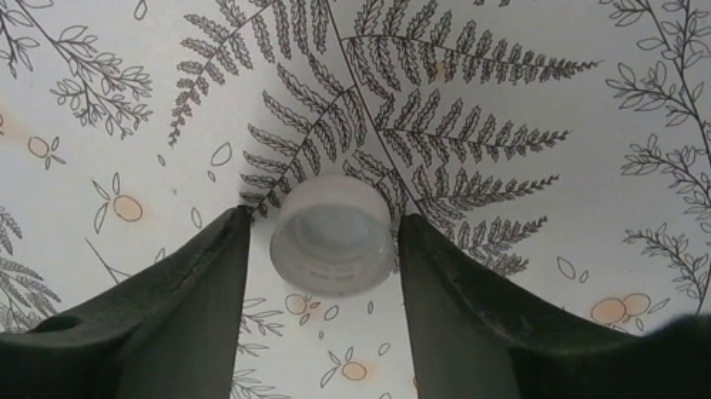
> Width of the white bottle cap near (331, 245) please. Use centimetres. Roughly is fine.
I'd put it at 3 centimetres.
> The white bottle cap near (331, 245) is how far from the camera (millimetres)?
Somewhere near 150 millimetres.
